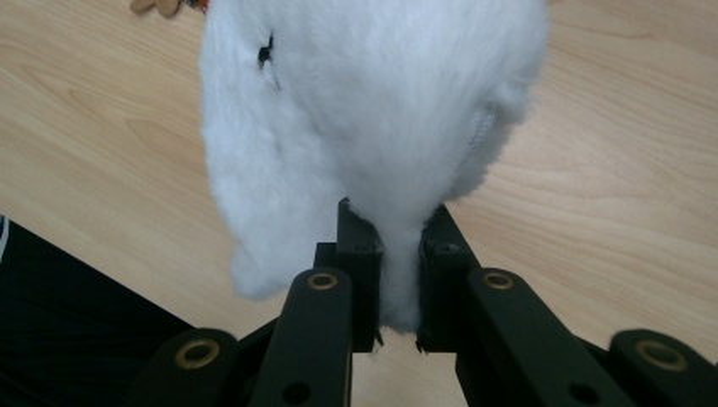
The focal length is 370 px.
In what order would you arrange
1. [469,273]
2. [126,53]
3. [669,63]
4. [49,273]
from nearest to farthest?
[469,273], [669,63], [126,53], [49,273]

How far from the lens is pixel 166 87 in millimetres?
297

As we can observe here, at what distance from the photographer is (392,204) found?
8.7 centimetres

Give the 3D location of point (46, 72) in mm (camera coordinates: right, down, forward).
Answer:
(-264, -111, 310)

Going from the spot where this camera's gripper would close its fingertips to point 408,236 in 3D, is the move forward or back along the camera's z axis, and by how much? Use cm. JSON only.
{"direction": "back", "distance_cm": 2.4}

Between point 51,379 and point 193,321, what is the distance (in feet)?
0.830

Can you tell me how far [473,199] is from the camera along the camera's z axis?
272mm

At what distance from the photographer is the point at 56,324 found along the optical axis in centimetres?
42.3

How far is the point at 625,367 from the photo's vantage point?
0.055 metres

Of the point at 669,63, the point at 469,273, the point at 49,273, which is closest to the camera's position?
the point at 469,273

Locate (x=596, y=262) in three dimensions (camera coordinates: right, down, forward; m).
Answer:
(0.172, 0.042, 0.263)

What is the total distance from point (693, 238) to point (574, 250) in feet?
0.257

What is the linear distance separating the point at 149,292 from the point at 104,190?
0.094 metres

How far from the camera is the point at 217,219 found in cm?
29.7

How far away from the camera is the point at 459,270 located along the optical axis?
0.258ft

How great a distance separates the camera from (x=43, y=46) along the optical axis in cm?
30.9

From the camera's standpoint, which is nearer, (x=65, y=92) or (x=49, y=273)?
(x=65, y=92)

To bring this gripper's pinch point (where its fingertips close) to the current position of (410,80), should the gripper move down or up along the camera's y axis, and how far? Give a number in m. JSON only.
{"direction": "up", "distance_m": 0.031}

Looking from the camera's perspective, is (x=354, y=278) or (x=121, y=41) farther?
(x=121, y=41)

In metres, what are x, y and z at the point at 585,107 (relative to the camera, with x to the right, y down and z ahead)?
(0.161, -0.068, 0.259)

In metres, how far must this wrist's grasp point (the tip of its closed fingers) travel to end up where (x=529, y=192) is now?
0.193

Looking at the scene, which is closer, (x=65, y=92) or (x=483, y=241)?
(x=483, y=241)

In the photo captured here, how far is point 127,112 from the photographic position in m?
0.302

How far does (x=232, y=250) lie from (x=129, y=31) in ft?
0.649

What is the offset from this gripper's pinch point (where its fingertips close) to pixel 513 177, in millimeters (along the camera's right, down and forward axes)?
(104, -25, 155)

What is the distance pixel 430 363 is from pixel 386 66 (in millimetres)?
260

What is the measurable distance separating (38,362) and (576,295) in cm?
55.4
